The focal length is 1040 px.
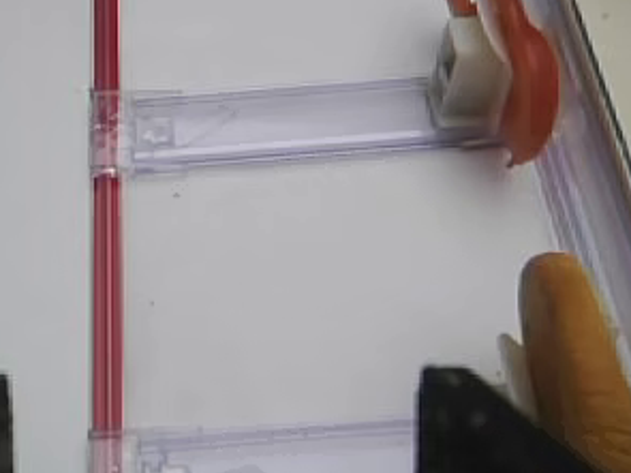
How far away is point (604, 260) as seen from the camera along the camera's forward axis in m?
0.380

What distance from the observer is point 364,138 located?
1.330 feet

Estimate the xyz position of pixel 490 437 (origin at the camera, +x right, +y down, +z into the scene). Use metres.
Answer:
(0.016, 0.019, 0.100)

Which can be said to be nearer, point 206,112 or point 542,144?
point 542,144

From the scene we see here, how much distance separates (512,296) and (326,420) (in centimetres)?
8.0

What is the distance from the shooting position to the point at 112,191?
15.28 inches

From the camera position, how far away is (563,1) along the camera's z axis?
43.2cm

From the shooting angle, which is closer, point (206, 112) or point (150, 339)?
point (150, 339)

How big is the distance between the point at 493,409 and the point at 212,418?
0.809 ft

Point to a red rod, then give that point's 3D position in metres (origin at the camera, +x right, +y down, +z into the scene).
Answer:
(103,165), at (-0.081, -0.027, 0.394)

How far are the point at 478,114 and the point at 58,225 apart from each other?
0.526 ft

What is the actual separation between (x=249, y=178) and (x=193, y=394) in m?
0.089

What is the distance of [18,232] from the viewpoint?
0.377m

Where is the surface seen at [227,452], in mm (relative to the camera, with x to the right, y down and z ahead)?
(-28, 70, 339)

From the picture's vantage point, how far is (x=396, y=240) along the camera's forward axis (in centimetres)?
38.3

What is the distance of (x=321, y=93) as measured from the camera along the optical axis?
1.366 feet

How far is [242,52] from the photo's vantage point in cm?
42.6

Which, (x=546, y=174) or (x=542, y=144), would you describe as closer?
(x=542, y=144)
